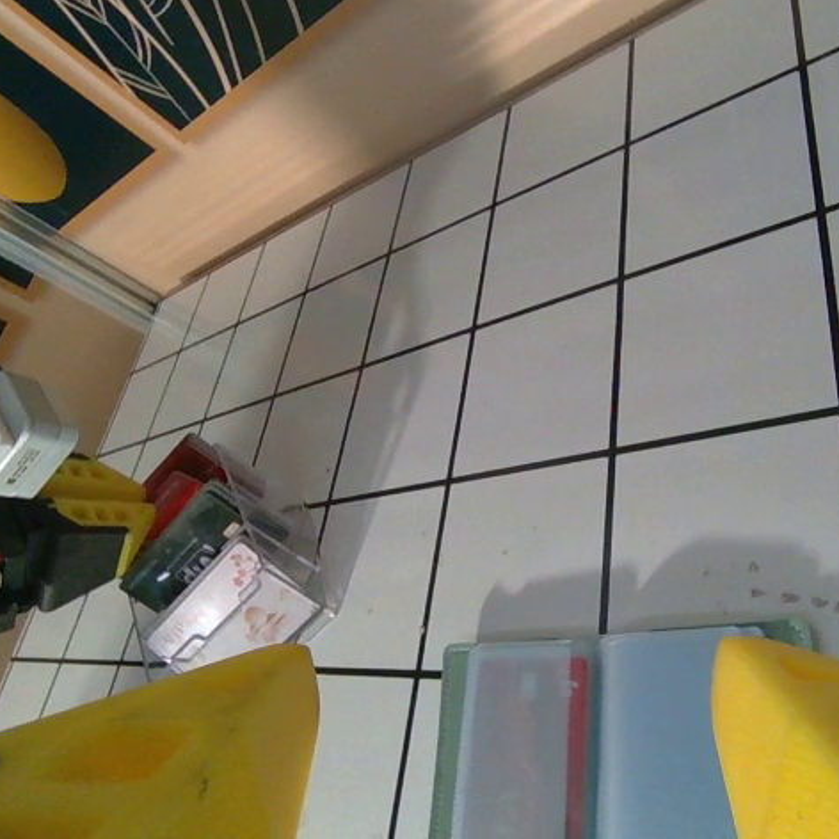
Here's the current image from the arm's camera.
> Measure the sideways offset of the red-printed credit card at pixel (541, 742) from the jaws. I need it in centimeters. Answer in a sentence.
The lateral offset of the red-printed credit card at pixel (541, 742) from the gripper fingertips is 1.5 cm right.
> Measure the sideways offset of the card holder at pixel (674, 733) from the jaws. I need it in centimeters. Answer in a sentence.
The lateral offset of the card holder at pixel (674, 733) from the gripper fingertips is 6.0 cm right.
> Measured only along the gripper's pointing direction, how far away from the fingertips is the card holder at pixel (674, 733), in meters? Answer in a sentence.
For the fingertips to be even with the card holder at pixel (674, 733), the arm must advance 0.102 m.
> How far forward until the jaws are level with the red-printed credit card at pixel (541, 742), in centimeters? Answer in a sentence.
The forward offset of the red-printed credit card at pixel (541, 742) from the gripper's fingertips along the approach axis is 11.9 cm.
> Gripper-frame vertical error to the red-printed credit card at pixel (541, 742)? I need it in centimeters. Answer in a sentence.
The TCP, moving up or down in the tool frame to center on the red-printed credit card at pixel (541, 742), needs to go 16.1 cm down.
